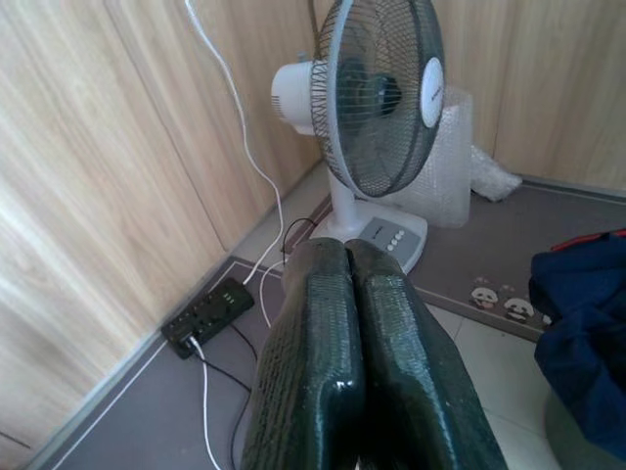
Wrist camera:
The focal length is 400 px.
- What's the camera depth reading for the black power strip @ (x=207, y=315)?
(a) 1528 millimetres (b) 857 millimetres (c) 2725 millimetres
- b
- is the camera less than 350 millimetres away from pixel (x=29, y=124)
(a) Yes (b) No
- b
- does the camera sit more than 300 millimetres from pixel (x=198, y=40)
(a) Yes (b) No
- a
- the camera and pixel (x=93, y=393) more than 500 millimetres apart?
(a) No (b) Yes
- b
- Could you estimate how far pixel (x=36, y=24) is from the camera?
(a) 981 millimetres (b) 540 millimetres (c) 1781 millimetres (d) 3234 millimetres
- b
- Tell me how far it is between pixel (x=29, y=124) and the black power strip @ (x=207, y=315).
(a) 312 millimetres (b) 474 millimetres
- b
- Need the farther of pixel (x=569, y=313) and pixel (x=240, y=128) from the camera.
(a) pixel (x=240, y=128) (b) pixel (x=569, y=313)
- a
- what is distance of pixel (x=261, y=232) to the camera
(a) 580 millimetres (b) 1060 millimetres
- b
